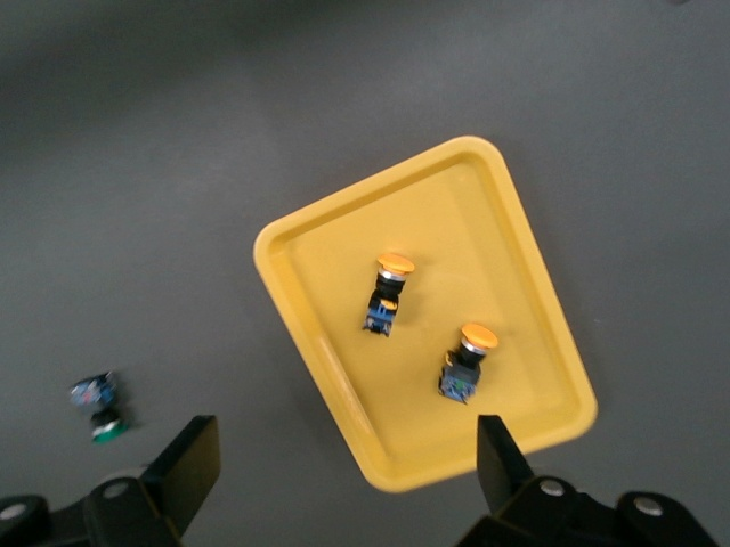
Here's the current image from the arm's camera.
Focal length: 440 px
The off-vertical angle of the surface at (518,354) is 90°.
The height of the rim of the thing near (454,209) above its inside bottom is 3 centimetres.
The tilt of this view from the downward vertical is 15°.
